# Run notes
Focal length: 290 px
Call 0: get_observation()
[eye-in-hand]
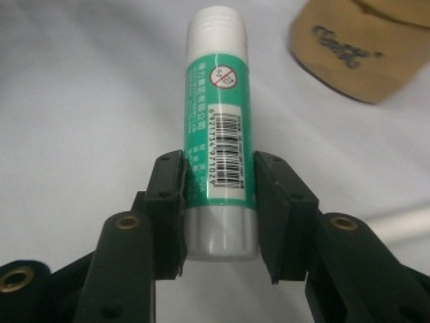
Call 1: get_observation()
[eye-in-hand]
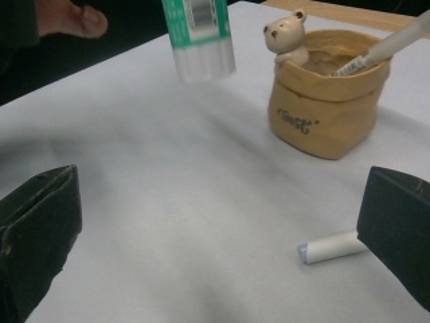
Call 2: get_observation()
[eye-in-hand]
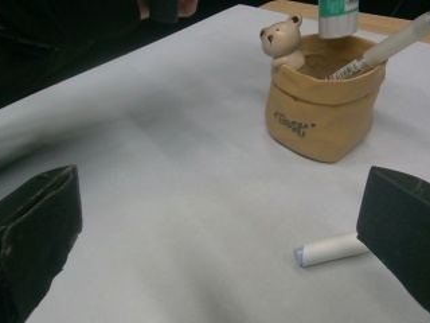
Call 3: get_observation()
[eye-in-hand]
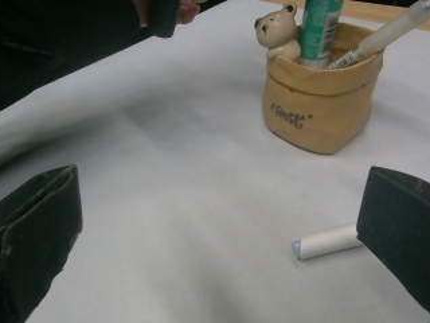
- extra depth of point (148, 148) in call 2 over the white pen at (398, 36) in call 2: 127mm.
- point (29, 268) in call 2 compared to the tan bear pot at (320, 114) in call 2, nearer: Point (29, 268) in call 2.
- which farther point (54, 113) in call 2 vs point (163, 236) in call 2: Point (54, 113) in call 2.
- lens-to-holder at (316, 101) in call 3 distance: 210mm.
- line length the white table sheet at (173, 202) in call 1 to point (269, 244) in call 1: 82mm.
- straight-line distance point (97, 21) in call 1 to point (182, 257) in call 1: 186mm.
